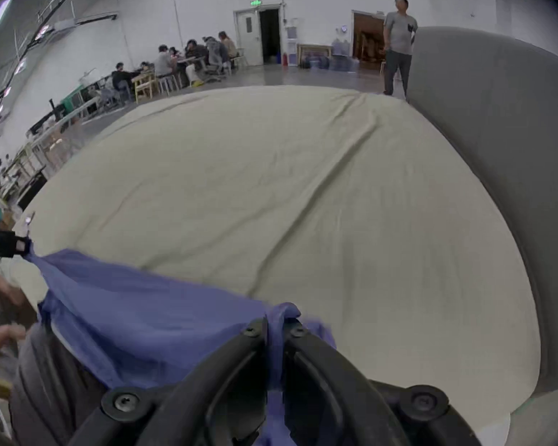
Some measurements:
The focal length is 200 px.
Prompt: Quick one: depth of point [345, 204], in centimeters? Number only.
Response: 37.1

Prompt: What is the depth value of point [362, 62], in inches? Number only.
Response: 203.2

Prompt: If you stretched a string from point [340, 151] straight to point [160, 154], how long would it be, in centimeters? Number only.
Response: 54.0

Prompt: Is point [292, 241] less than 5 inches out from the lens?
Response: no

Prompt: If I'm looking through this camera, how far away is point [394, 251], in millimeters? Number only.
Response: 298

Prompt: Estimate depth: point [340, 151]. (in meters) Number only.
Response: 0.503

